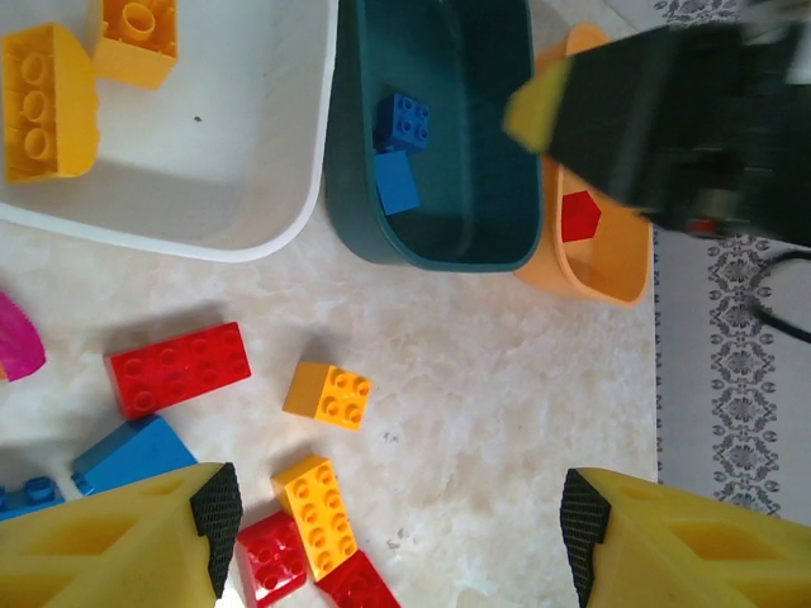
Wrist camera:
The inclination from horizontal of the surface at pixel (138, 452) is 1°.
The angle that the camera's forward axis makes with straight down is 41°.
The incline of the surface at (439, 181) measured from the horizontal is 1°.
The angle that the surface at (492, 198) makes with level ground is 83°.
